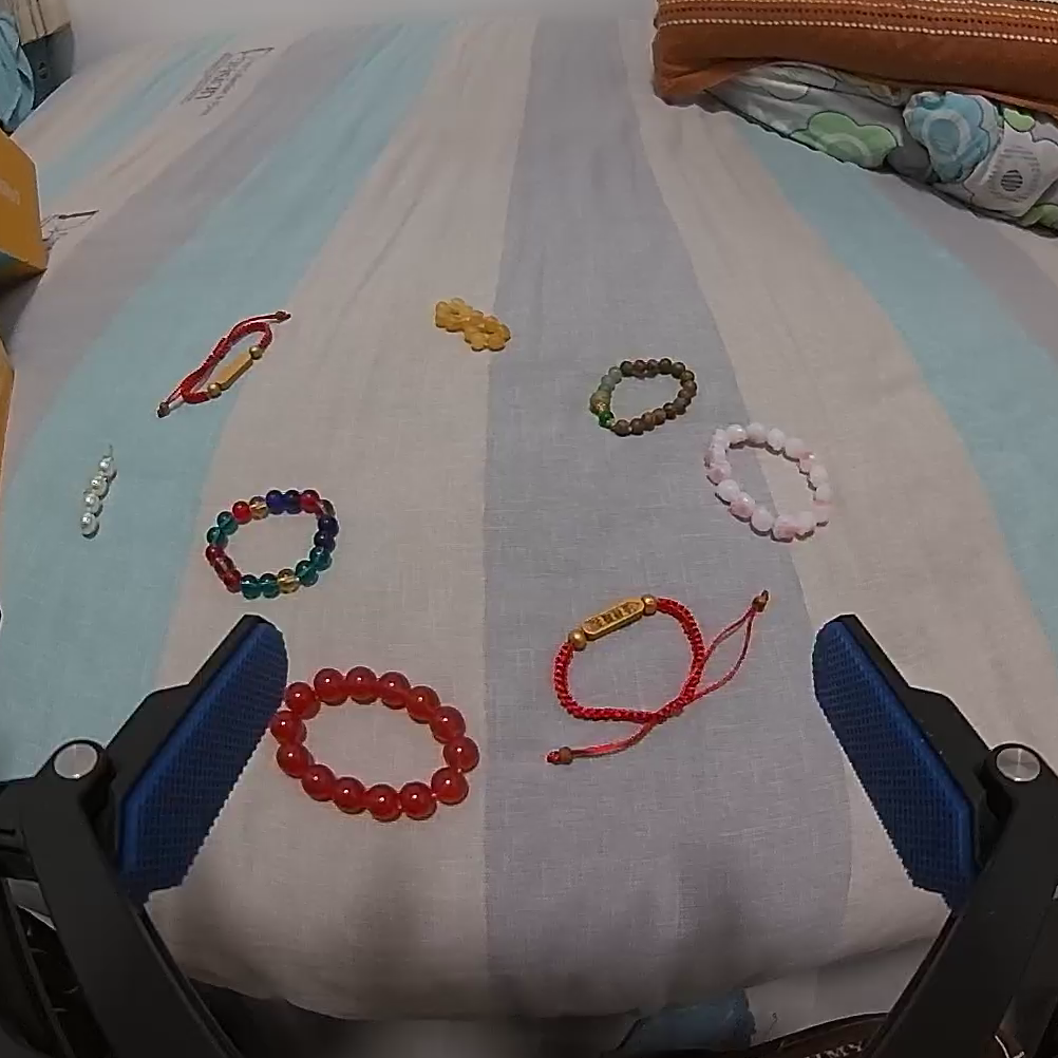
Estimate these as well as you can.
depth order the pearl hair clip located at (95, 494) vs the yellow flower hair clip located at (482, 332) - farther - the yellow flower hair clip
